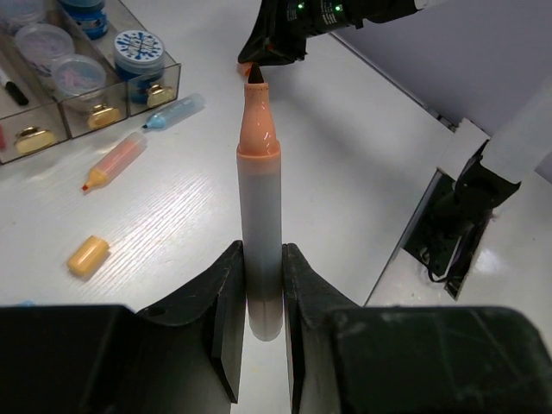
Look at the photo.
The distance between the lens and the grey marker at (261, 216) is eleven centimetres.
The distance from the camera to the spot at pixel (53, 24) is forty-four centimetres.
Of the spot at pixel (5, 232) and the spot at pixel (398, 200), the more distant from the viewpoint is the spot at pixel (398, 200).
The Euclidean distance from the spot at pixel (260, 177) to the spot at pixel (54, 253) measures thirty-four centimetres.
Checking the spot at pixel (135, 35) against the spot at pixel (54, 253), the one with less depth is the spot at pixel (54, 253).
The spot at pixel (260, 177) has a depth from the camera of eleven centimetres.
